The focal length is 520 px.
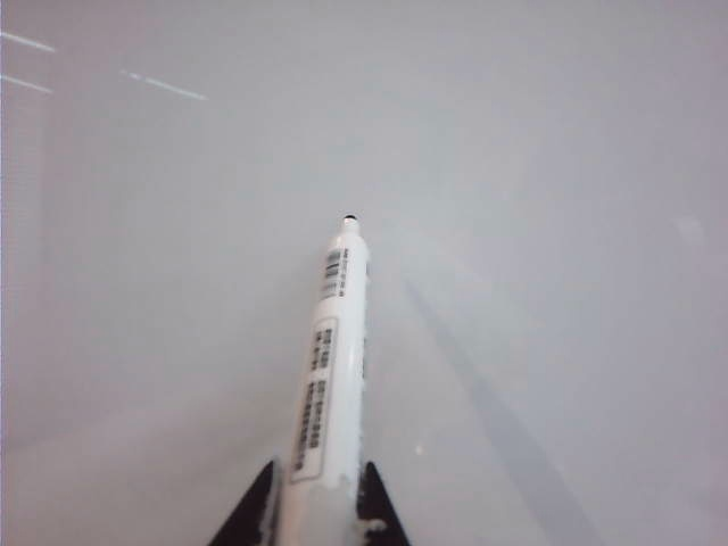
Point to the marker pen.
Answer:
(332, 354)

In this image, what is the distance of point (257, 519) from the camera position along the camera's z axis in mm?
80

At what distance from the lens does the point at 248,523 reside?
7.9 centimetres

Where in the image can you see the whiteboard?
(546, 171)
